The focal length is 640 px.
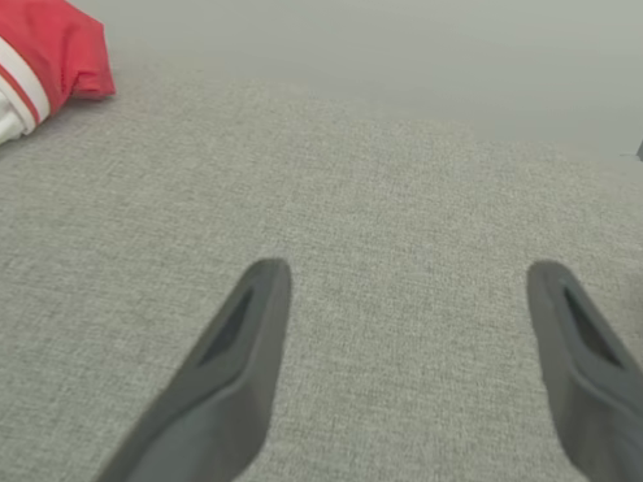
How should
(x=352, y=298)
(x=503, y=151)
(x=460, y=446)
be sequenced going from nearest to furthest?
1. (x=460, y=446)
2. (x=352, y=298)
3. (x=503, y=151)

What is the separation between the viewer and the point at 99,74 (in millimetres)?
345

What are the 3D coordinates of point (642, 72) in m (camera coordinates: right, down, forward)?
(0.339, -0.180, 0.627)

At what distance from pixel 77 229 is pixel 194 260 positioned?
0.05 meters

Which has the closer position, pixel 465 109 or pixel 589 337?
pixel 589 337

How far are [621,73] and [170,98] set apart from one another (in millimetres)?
489

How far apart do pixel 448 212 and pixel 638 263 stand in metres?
0.09

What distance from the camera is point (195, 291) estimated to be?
0.24 meters

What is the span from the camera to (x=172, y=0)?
0.72 meters

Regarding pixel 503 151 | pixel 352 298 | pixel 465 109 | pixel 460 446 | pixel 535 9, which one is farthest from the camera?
pixel 465 109

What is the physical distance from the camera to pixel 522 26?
24.96 inches

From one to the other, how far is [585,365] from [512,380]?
0.15 m

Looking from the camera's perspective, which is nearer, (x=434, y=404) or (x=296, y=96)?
(x=434, y=404)

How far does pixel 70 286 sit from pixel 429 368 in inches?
5.10

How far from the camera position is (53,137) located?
32.4cm

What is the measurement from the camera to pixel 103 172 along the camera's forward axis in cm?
30.2

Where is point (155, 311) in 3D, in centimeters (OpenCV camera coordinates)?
(-5.7, 2.4, 23.3)

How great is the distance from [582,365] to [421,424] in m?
0.14

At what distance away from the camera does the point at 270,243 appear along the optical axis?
0.879 ft

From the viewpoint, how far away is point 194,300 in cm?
23.8

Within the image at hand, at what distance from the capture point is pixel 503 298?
25.3 centimetres

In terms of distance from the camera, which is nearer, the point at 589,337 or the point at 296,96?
the point at 589,337

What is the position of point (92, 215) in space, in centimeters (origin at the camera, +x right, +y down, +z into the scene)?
(-9.1, -1.1, 27.5)
